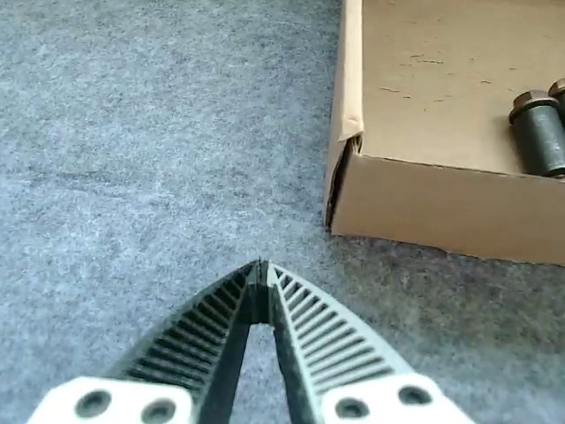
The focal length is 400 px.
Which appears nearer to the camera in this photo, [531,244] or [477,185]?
[477,185]

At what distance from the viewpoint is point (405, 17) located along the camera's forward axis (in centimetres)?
22.5

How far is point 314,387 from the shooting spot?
79 millimetres

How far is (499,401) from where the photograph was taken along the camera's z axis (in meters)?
0.14

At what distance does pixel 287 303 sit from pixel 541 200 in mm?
82

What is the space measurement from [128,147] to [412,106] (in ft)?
0.45

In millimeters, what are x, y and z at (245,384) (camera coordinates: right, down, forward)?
(-13, 61, 141)

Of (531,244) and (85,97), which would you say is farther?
(85,97)

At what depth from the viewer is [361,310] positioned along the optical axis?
0.15 meters

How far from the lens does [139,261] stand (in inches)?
6.34

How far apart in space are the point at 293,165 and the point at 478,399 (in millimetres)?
115

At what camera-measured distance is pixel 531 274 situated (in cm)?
15.8

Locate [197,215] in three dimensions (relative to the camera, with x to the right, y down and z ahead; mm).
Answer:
(-36, 2, 171)

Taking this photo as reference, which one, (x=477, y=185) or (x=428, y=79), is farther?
(x=428, y=79)

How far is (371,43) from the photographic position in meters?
0.22

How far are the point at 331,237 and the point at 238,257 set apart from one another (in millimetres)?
39

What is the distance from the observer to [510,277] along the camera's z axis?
157 millimetres

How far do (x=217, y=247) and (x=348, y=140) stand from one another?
7.6 centimetres

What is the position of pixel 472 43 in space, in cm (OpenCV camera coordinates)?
(10.3, -9.1, 21.5)

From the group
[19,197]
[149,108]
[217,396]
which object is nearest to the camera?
[217,396]

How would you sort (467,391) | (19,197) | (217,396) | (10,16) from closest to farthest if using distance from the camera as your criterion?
(217,396), (467,391), (19,197), (10,16)

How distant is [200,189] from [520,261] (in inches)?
5.35

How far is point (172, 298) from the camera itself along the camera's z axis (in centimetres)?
15.4
